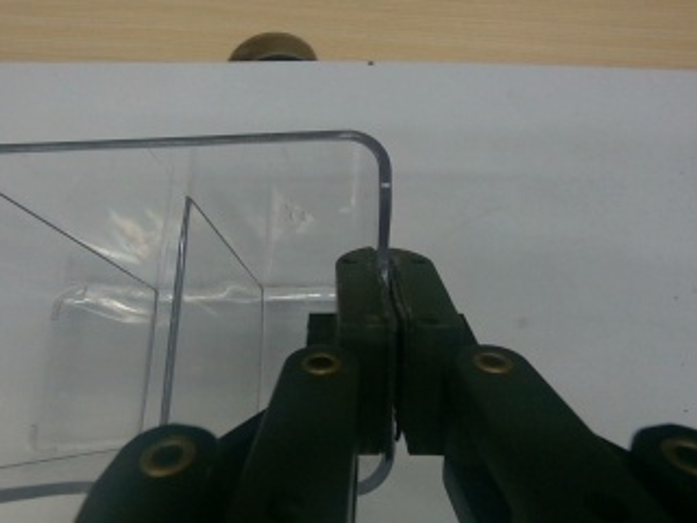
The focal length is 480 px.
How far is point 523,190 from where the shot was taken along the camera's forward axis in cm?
20.1

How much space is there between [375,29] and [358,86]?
61mm

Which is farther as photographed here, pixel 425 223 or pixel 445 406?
pixel 425 223

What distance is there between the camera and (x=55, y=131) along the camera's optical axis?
8.68 inches

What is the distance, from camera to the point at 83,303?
0.192 metres

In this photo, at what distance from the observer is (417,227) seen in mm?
197

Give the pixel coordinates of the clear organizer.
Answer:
(149, 219)

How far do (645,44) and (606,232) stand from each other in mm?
126

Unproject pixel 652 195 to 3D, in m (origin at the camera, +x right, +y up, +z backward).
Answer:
(0.126, 0.028, -0.199)

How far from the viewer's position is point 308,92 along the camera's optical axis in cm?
22.1

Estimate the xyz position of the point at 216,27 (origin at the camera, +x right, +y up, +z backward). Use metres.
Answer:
(-0.074, 0.132, -0.264)

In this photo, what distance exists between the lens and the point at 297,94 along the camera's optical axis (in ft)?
0.724

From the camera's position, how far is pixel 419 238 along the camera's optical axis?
7.71 inches

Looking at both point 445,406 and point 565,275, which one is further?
point 565,275

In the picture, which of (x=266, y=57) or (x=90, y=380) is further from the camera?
(x=266, y=57)

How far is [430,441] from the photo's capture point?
7.8 centimetres

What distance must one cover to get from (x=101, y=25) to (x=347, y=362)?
0.934ft

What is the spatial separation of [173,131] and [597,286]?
7.68 inches
